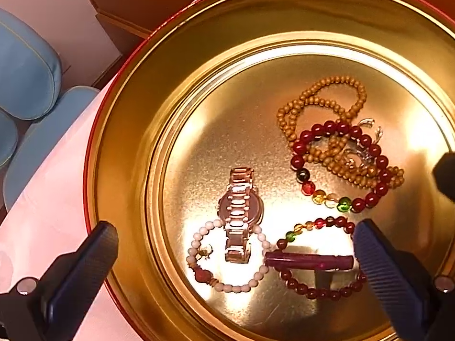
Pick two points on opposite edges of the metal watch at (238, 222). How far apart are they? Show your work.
True span ≈ 6.7 cm
Edges: (233, 262), (246, 167)
Span in the image = √((246 − 233)² + (262 − 167)²) = 96 px
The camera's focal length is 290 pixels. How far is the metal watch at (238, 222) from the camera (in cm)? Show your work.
Distance = focal length × true span / span in the image = 290 × 6.7 / 96 = 20.2 cm
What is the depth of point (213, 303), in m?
0.182
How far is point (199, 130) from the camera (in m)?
0.236
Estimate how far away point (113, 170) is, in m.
0.179
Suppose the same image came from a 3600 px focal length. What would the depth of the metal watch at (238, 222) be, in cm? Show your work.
Distance = focal length × true span / span in the image = 3600 × 6.7 / 96 = 251.2 cm
